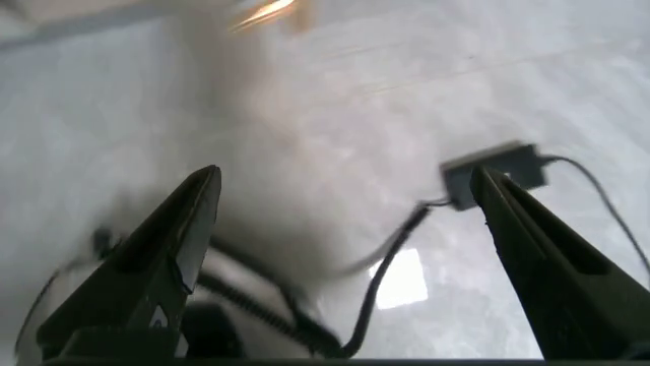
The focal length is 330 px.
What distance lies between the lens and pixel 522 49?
0.77m

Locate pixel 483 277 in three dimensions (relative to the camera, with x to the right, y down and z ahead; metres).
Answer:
(0.358, 0.212, 0.738)

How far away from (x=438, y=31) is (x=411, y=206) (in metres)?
0.41

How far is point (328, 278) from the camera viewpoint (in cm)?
75.1

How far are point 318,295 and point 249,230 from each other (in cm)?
21.5

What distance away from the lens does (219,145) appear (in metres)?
0.77

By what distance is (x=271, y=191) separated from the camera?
0.76 meters

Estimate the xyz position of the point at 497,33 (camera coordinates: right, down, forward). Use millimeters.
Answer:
(405, -347, 771)

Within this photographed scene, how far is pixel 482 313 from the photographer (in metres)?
0.73

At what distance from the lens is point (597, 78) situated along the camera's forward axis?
755 mm

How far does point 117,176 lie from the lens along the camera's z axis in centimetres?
76.6

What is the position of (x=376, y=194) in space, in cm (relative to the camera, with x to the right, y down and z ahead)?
(12.0, 2.9, 75.8)

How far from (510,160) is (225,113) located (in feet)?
2.09

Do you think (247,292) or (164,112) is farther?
(164,112)

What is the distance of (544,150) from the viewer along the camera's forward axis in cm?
74.9

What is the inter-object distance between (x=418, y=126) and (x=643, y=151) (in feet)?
1.63

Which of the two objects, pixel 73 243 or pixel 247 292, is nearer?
pixel 247 292

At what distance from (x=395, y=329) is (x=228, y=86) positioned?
0.67 metres

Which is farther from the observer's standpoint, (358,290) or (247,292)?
(358,290)

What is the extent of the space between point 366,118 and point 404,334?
49.6 centimetres

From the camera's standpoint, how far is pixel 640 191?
72.9cm
